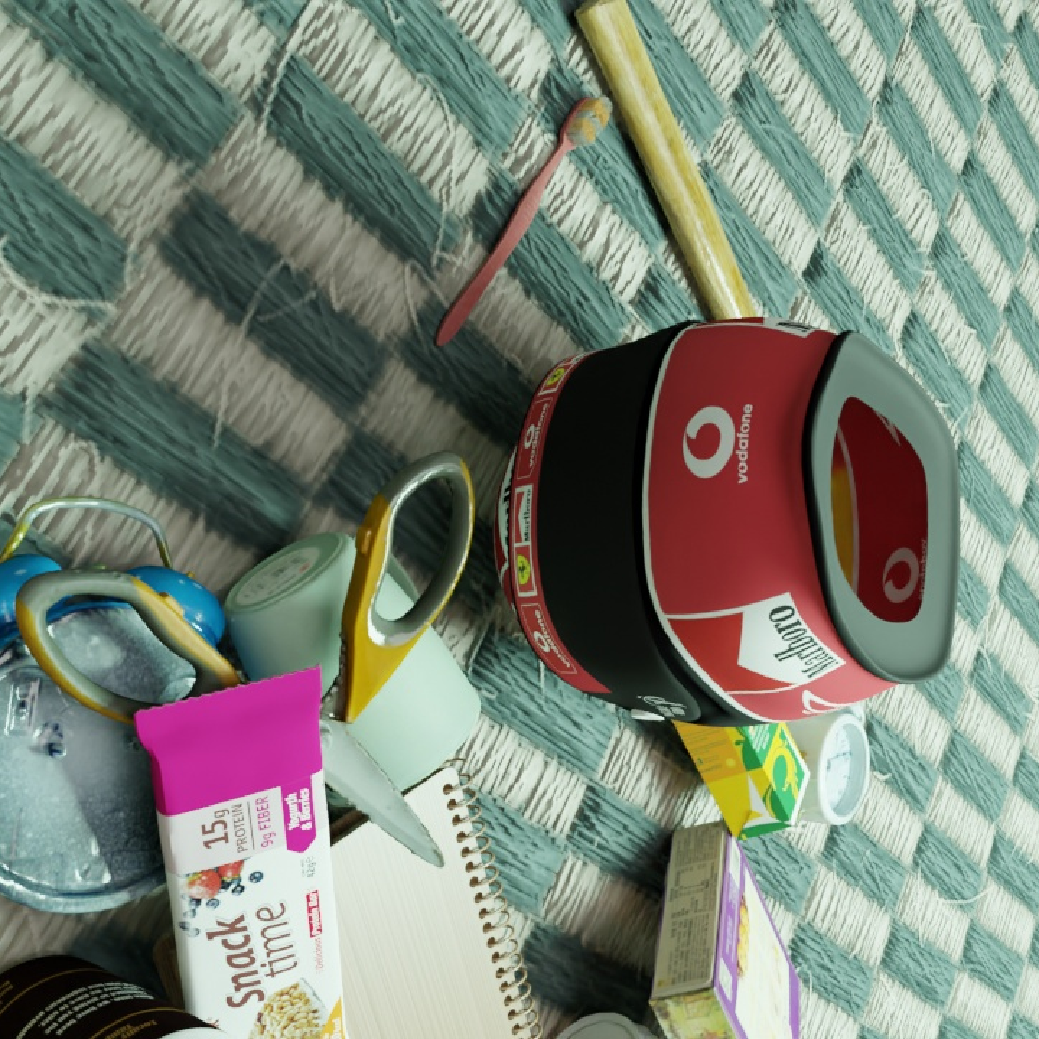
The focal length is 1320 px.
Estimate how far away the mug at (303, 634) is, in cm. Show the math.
Opposite edges: (246, 572), (470, 737)
Real size ≈ 12.9 cm
Size in pixels = sqrt((470 - 246)^2 + (737 - 572)^2) = 278 px
Depth = focal length * real size / size in pixels = 1320 * 12.9 / 278 = 61.3 cm
